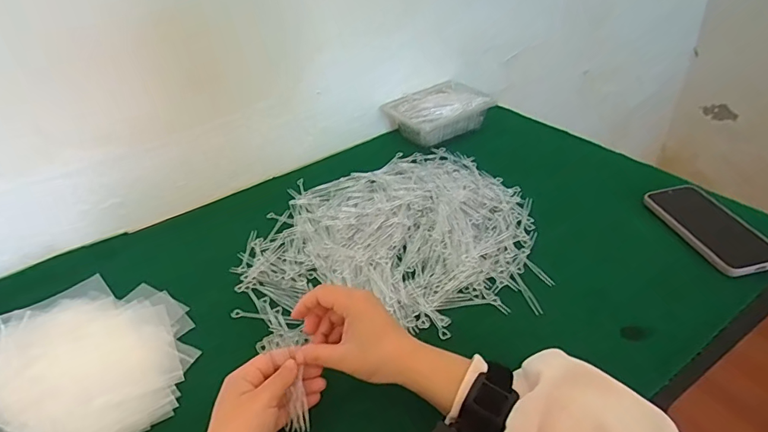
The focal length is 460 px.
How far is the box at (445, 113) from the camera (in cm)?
85.0
